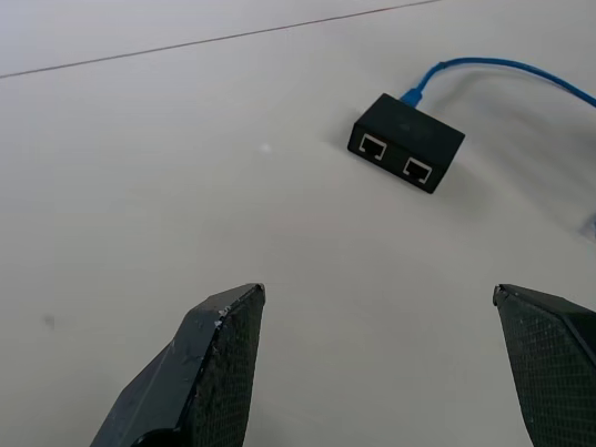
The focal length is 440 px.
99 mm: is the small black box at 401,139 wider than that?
No
